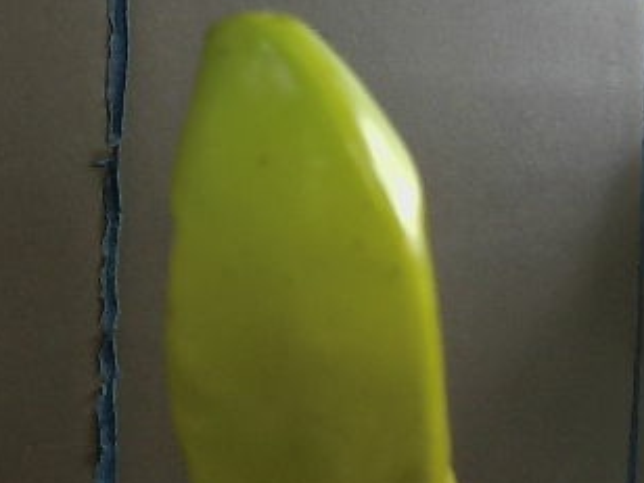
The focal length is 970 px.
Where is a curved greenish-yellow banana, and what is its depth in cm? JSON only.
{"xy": [302, 335], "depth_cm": 13.5}
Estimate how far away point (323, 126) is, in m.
0.14
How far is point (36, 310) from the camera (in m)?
0.32
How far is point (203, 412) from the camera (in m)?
0.15
